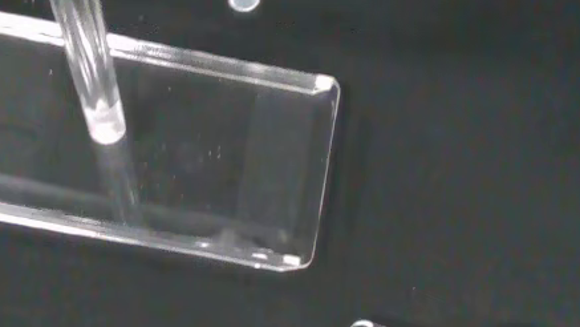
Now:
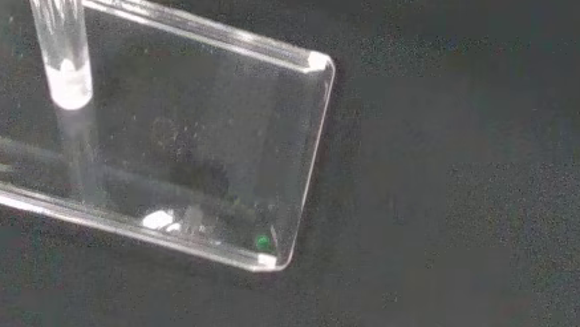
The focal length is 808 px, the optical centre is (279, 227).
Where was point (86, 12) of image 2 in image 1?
[116, 60]
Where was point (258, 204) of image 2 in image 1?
[279, 212]
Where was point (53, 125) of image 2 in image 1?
[94, 162]
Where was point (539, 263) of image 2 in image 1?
[544, 243]
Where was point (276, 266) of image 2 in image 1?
[300, 265]
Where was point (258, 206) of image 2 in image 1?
[279, 214]
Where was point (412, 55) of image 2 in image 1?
[408, 68]
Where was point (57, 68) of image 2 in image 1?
[93, 108]
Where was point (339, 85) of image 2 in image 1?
[346, 103]
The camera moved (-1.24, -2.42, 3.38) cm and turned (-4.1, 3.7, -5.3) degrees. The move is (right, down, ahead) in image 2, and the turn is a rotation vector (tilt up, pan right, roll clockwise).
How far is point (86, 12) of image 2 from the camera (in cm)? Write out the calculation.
In image 1: (116, 60)
Lens distortion: small
Corrected for the turn = (116, 60) rotated by (4.1, -3.7, 5.3) degrees = (77, -22)
Parallax in y = -22 - 12 = -34 px
Pixels from centre = -22 - 227 = -249 px
Depth = (focal length * move down - pixels from centre * move ahead) / parallax = (808 * (-2.42) - (-249) * 3.38) / (-34) = (-1955.36 - (-841.62)) / (-34) = -1113.74 / (-34) = 32.8 cm
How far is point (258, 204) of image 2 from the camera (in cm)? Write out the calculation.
In image 1: (279, 212)
Lens distortion: small
Corrected for the turn = (279, 212) rotated by (4.1, -3.7, 5.3) degrees = (231, 152)
Parallax in y = 152 - 204 = -52 px
Pixels from centre = 152 - 227 = -75 px
Depth = (focal length * move down - pixels from centre * move ahead) / parallax = (808 * (-2.42) - (-75) * 3.38) / (-52) = (-1955.36 - (-253.5)) / (-52) = -1701.86 / (-52) = 32.7 cm
